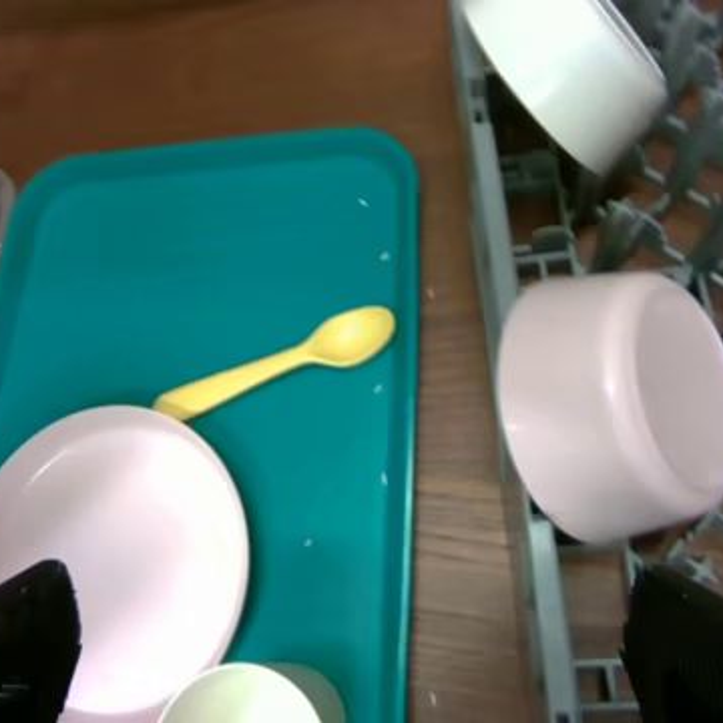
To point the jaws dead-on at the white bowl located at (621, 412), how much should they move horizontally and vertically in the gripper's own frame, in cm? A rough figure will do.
10 cm right, 4 cm down
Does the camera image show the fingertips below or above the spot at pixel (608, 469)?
below
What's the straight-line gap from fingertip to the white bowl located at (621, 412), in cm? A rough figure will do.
17 cm
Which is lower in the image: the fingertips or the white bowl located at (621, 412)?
the fingertips
